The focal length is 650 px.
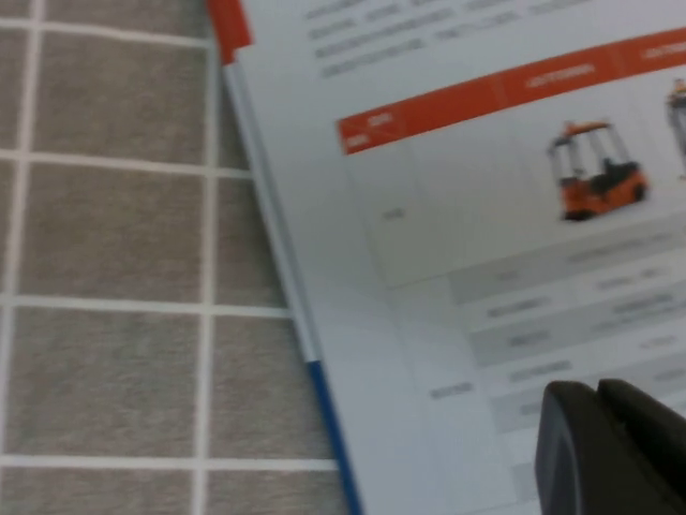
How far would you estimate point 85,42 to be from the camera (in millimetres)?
212

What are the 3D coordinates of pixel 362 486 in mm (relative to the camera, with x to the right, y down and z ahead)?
(7, 64, 188)

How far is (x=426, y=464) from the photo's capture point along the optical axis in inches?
7.42

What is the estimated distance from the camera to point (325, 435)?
192 mm

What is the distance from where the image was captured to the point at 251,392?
19.1 cm

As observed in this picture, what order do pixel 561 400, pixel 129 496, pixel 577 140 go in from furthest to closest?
pixel 577 140 > pixel 129 496 > pixel 561 400

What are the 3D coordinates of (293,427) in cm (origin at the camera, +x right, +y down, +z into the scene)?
(-1.4, 4.7, 19.1)

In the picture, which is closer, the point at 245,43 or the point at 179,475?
the point at 179,475

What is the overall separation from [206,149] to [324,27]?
0.06 m

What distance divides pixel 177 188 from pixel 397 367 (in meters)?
0.09

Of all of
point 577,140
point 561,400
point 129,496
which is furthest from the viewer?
point 577,140

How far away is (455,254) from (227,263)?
0.229 ft

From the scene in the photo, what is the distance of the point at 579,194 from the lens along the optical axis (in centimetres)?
19.7

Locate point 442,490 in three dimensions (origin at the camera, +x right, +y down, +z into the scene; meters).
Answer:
(0.030, 0.065, 0.187)

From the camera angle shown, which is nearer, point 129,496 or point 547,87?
point 129,496

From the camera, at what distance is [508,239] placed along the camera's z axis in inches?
7.72

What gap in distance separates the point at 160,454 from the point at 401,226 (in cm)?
9.7

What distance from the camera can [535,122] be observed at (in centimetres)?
20.1

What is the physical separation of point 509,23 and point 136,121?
123 mm

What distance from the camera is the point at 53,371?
183 millimetres

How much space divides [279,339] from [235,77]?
8.7 centimetres

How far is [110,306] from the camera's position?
191 millimetres
